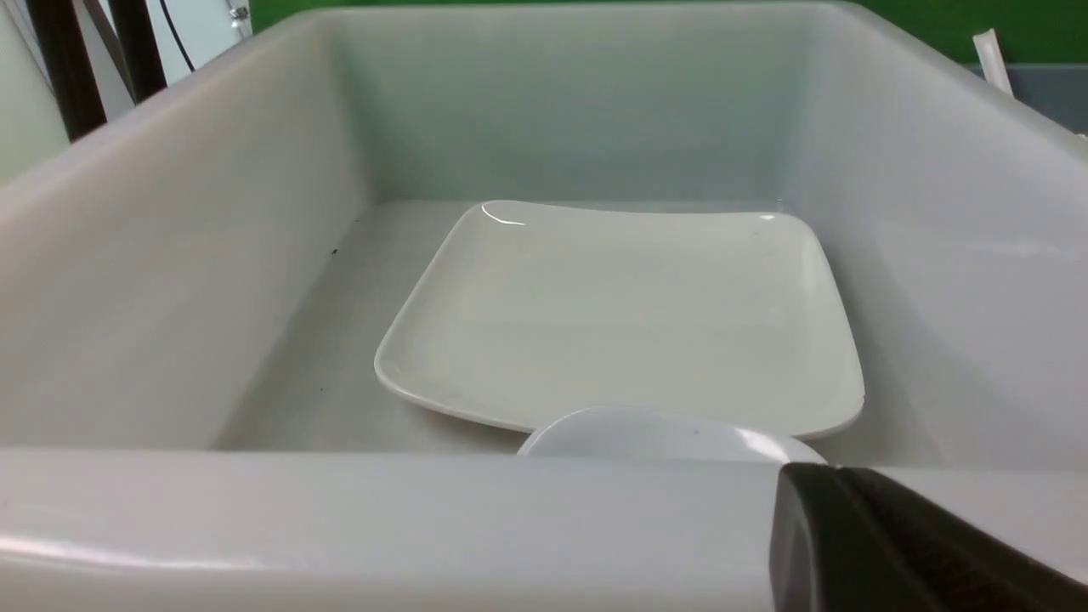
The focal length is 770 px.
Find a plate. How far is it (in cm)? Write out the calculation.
Pixel: (580, 307)
Endpoints: (400, 310), (849, 330)
Apparent size = sqrt((849 - 400)^2 + (330 - 310)^2) = 449 px
Physical size: about 25.3 cm
Distance = focal length * physical size / apparent size = 770 * 25.3 / 449 = 43.4 cm
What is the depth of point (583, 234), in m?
0.552
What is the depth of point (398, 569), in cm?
13.7
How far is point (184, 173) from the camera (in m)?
0.364
